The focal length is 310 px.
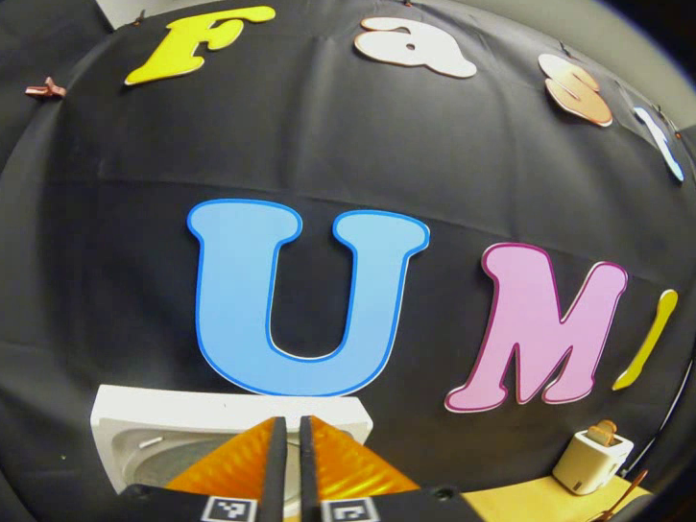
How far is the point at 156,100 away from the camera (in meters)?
0.400

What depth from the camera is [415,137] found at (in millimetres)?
431

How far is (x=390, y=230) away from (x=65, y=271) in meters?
0.560

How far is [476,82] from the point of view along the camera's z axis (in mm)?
448

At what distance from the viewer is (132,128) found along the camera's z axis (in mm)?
394

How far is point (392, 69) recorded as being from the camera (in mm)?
437

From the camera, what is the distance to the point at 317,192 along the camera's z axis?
1.363 ft

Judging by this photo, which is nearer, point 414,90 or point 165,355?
point 165,355

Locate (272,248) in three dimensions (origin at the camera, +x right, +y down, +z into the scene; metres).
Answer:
(-0.101, -0.021, 0.403)

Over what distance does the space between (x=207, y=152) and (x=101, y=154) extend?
22.7 centimetres

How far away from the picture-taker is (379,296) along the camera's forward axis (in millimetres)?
409

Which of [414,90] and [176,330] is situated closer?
[176,330]

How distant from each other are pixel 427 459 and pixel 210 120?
75.1cm

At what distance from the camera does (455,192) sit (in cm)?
42.7

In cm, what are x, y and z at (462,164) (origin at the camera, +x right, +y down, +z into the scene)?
(18.1, -16.8, 43.2)

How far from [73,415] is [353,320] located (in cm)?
59.7

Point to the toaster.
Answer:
(592, 460)
